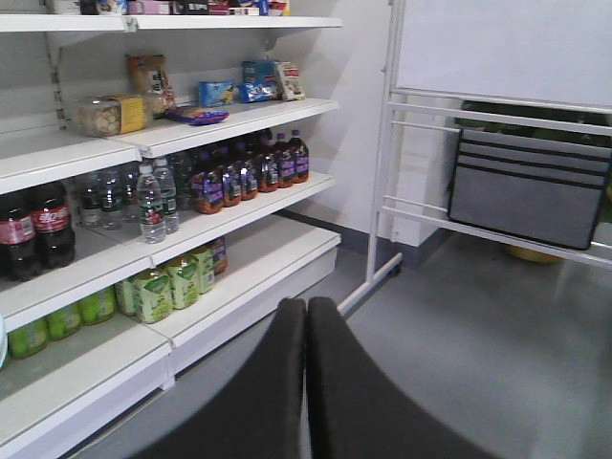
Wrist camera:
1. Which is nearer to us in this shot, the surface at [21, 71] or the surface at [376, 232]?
The surface at [21, 71] is closer.
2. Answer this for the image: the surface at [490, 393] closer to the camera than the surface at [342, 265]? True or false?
True
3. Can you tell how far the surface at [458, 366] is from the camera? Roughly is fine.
Roughly 5 ft.
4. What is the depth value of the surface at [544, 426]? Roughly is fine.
I'd say 4 ft.
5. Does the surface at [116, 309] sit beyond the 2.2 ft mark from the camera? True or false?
True
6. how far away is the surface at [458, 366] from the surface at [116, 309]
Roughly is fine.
About 3 ft apart.
